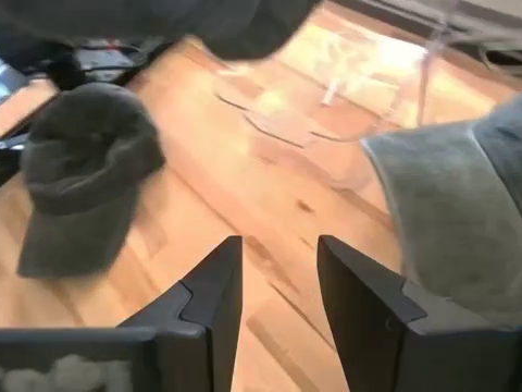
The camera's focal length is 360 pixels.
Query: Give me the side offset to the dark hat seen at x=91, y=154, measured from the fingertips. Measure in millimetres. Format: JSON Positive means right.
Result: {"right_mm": -218}
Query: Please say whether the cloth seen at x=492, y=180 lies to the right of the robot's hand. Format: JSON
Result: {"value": true}
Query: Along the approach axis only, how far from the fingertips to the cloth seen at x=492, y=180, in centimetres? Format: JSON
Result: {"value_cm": 10.7}
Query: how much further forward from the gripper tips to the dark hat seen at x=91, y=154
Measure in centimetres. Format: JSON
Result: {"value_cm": 34.8}
